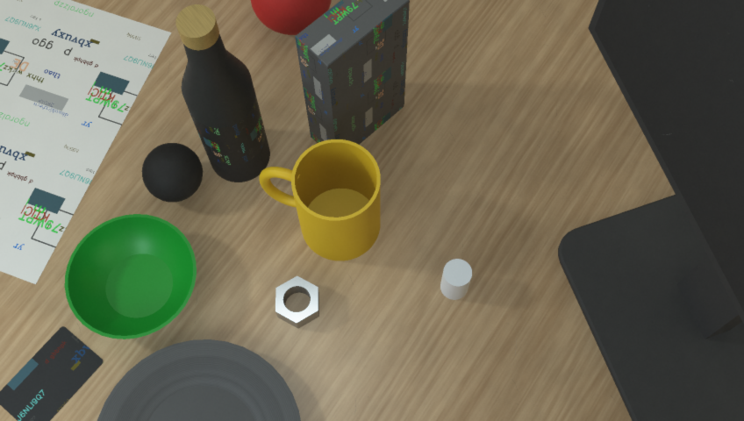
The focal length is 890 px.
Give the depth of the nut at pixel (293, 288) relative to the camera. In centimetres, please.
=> Approximately 81.8 centimetres.
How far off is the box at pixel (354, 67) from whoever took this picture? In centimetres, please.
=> Approximately 75.3 centimetres.
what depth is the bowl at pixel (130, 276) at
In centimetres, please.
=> Approximately 83.4 centimetres.
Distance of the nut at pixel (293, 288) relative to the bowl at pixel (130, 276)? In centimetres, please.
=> Approximately 15.6 centimetres.
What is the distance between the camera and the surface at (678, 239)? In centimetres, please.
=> Approximately 83.8 centimetres.
